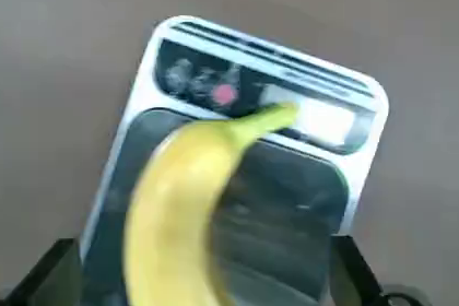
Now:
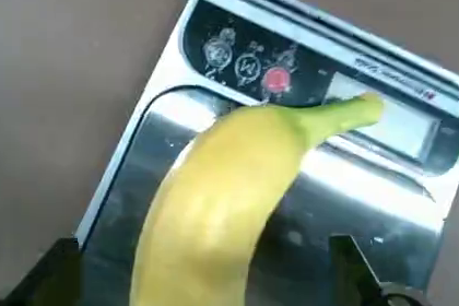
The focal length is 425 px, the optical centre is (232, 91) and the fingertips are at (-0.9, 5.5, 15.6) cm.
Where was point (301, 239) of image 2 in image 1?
[245, 209]
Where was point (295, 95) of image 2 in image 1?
[238, 104]
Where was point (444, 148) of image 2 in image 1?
[356, 132]
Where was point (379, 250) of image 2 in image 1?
[306, 215]
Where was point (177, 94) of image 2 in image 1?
[149, 114]
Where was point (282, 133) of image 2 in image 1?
[215, 141]
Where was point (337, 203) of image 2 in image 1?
[271, 182]
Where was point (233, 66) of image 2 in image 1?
[190, 86]
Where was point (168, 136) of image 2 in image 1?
[145, 142]
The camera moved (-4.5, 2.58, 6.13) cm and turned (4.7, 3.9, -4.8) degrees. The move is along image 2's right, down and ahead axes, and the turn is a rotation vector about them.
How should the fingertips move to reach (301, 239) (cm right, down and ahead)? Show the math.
In image 1: (245, 209)
Lens distortion: small
Corrected for the turn = (245, 209) rotated by (-4.7, -3.9, 4.8) degrees = (204, 247)
Parallax in x = 204 - 301 = -97 px
Pixels from centre = 204 - 232 = -28 px
Depth = (focal length * move right - pixels from centre * move ahead) / parallax = (425 * (-4.5) - (-28) * 6.13) / (-97) = (-1912.5 - (-171.64)) / (-97) = -1740.86 / (-97) = 17.9 cm
Right of the camera = (x - centre x) * depth / focal length = (301 - 232) * 17.9 / 425 = 2.9 cm
Down from the camera = (y - centre y) * depth / focal length = (239 - 91) * 17.9 / 425 = 6.2 cm
Offset = (right, down, depth) - fingertips = (2.9, 6.2, 17.9) - (-0.9, 5.5, 15.6) = (3.8, 0.7, 2.3) cm
Is that point where the fingertips would close? no
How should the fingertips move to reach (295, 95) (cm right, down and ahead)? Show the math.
In image 1: (238, 104)
Lens distortion: small
Corrected for the turn = (238, 104) rotated by (-4.7, -3.9, 4.8) degrees = (206, 138)
Parallax in x = 206 - 295 = -89 px
Pixels from centre = 206 - 232 = -26 px
Depth = (focal length * move right - pixels from centre * move ahead) / parallax = (425 * (-4.5) - (-26) * 6.13) / (-89) = (-1912.5 - (-159.38)) / (-89) = -1753.12 / (-89) = 19.7 cm
Right of the camera = (x - centre x) * depth / focal length = (295 - 232) * 19.7 / 425 = 2.9 cm
Down from the camera = (y - centre y) * depth / focal length = (95 - 91) * 19.7 / 425 = 0.2 cm
Offset = (right, down, depth) - fingertips = (2.9, 0.2, 19.7) - (-0.9, 5.5, 15.6) = (3.8, -5.3, 4.1) cm
Is that point where the fingertips would close? no
